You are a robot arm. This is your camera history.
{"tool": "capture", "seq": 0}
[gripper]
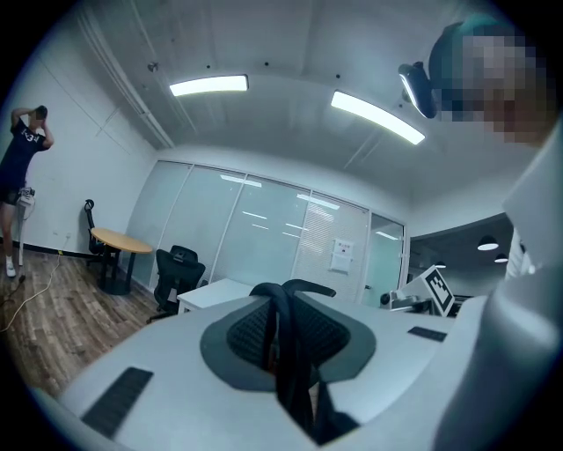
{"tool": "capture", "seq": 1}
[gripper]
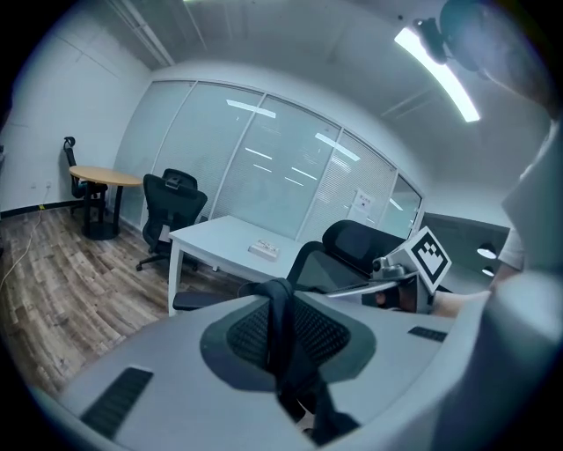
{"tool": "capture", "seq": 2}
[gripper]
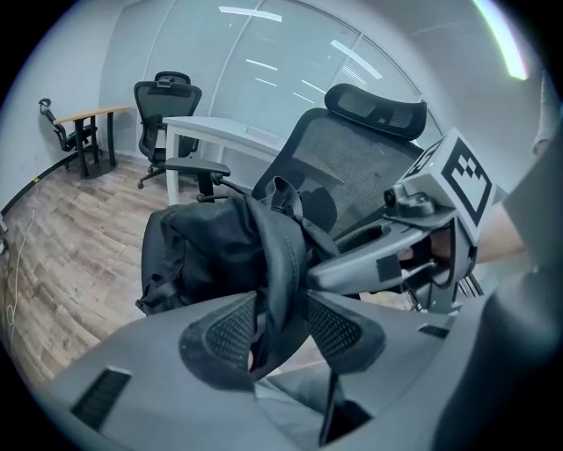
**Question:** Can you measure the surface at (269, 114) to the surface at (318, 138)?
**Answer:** 1.17 m

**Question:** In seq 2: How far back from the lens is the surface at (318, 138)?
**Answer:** 0.41 m

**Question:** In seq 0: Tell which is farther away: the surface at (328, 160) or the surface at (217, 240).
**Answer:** the surface at (328, 160)

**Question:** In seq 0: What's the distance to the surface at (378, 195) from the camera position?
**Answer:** 2.13 m

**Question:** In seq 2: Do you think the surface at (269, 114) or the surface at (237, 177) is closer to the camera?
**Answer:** the surface at (269, 114)

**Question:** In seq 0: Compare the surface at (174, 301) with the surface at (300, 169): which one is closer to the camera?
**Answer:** the surface at (174, 301)

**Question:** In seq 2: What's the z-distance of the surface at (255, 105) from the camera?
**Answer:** 1.07 m

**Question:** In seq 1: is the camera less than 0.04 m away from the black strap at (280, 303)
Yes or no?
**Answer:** no

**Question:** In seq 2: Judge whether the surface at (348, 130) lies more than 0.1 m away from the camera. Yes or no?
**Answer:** yes

